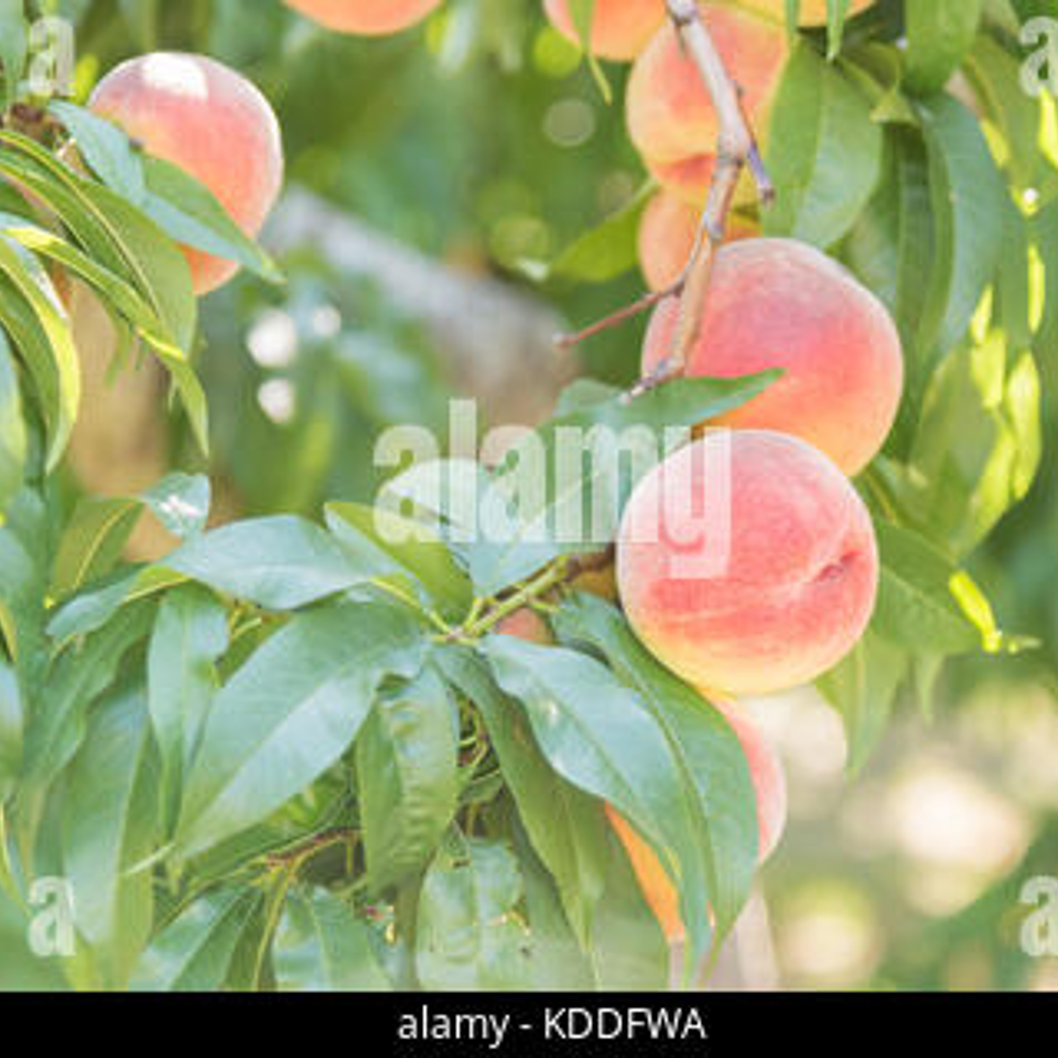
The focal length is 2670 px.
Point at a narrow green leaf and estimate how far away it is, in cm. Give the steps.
Position in the image: (613, 758)
Edges: (507, 636), (712, 934)
Size in pixels = √((712 − 507)² + (934 − 636)²) = 362 px
Physical size ≈ 9.7 cm
Distance = focal length × physical size ÷ size in pixels = 2670 × 9.7 ÷ 362 = 71.5 cm
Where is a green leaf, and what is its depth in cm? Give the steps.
Position in the image: (689, 745)
Edges: (593, 596), (748, 897)
Size in pixels = √((748 − 593)² + (897 − 596)²) = 339 px
Physical size ≈ 9.4 cm
Distance = focal length × physical size ÷ size in pixels = 2670 × 9.4 ÷ 339 = 74.0 cm
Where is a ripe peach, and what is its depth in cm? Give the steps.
Position in the image: (748, 563)
Edges: (686, 447), (811, 679)
Size in pixels = √((811 − 686)² + (679 − 447)²) = 264 px
Physical size ≈ 7.7 cm
Distance = focal length × physical size ÷ size in pixels = 2670 × 7.7 ÷ 264 = 77.9 cm
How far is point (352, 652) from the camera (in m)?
0.719
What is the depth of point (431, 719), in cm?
71.9
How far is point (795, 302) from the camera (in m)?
0.841
